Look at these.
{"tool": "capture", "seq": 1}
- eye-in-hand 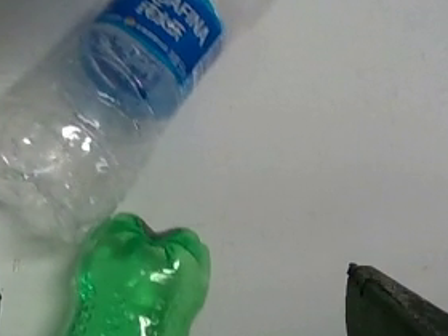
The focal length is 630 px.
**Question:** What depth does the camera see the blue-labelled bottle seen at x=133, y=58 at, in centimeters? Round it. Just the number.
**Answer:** 28

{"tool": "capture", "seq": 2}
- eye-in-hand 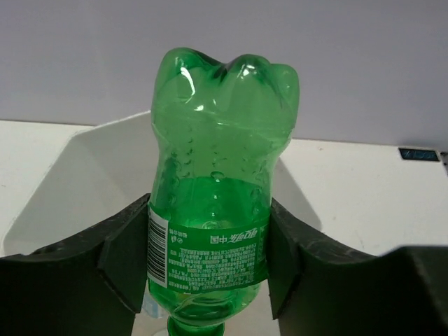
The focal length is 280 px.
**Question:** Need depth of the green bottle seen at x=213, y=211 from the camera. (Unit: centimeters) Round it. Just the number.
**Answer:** 11

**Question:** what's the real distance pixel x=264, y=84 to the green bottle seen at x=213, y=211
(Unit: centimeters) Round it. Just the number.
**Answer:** 5

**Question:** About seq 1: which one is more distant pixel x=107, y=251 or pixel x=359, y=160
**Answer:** pixel x=359, y=160

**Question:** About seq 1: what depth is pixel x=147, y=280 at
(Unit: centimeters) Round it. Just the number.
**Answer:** 27

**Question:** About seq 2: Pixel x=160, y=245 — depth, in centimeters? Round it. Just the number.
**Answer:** 11

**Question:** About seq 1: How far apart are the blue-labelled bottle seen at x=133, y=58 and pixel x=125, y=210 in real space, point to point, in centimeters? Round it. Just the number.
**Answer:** 8

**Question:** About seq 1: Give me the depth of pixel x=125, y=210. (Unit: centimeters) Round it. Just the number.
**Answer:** 32

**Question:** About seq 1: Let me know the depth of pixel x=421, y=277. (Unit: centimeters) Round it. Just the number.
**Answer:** 46

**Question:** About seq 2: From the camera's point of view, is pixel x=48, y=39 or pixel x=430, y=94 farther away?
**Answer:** pixel x=430, y=94

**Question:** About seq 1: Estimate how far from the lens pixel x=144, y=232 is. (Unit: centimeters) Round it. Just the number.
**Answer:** 28

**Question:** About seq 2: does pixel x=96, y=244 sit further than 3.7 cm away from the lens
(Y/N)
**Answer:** Y

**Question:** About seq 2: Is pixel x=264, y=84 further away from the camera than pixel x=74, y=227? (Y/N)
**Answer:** N

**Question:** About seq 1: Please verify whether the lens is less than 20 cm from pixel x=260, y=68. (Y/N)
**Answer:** N

